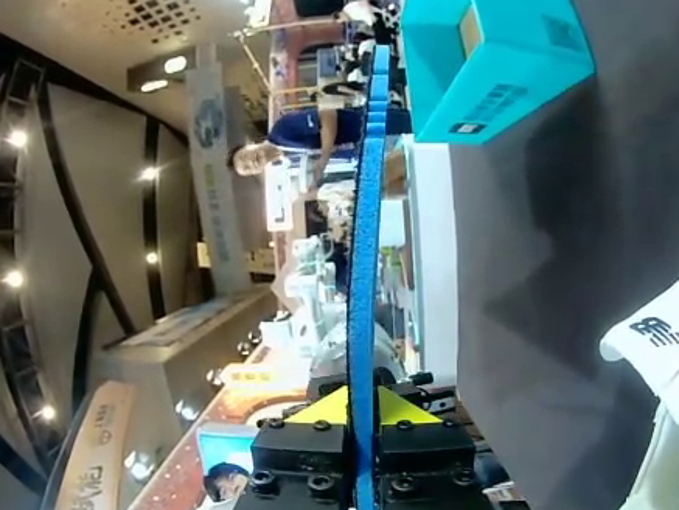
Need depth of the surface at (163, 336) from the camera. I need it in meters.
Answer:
I'd estimate 5.61 m.
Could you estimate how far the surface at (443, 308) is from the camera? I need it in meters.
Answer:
Approximately 1.27 m.
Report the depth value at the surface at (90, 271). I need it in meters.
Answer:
It's about 4.80 m away.
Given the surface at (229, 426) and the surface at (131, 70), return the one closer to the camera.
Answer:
the surface at (229, 426)
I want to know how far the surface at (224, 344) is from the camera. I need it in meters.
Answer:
Roughly 6.04 m.
